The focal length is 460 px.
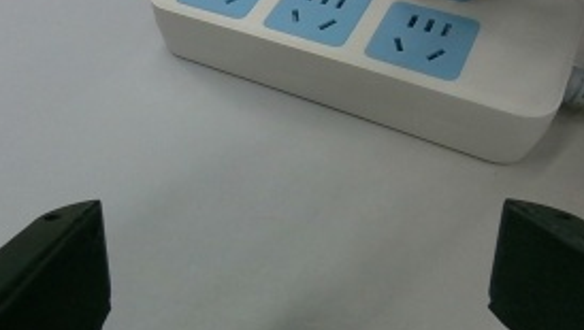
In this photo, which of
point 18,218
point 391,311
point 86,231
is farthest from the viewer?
point 18,218

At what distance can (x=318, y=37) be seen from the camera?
0.585 feet

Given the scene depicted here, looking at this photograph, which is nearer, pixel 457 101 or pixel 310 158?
pixel 457 101

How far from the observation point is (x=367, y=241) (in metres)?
0.162

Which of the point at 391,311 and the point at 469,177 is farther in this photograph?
the point at 469,177

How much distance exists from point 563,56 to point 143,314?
0.553 ft

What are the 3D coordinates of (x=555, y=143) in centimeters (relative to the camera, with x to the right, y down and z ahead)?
(10.0, -0.8, 18.2)

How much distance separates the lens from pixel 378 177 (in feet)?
0.578

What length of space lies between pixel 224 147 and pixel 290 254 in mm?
54

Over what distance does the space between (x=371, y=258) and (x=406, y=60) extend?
0.233ft

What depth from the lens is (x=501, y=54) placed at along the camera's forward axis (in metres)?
0.169

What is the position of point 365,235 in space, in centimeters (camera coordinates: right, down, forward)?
(2.5, 2.5, 16.3)

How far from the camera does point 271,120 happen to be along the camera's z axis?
194 millimetres

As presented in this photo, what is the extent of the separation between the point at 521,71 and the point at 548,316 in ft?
0.343

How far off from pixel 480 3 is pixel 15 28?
223mm

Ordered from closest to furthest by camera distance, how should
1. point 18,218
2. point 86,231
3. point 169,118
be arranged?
point 86,231, point 18,218, point 169,118

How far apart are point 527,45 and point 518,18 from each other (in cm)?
1.5

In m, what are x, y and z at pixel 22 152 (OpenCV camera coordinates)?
(-0.115, -0.005, 0.190)

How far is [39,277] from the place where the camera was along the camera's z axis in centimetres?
6.6

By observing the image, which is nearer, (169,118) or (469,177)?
(469,177)

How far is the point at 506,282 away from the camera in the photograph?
9.5 centimetres

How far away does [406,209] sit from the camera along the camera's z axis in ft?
0.551

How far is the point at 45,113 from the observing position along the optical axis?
202 mm
